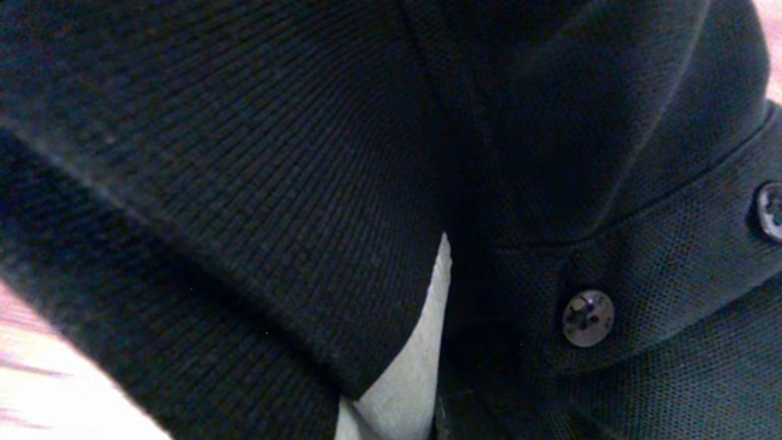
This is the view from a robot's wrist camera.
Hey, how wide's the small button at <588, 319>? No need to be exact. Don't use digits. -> eleven millimetres
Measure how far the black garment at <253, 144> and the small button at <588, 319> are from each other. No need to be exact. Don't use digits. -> eighty-two millimetres
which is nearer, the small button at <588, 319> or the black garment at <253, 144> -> the black garment
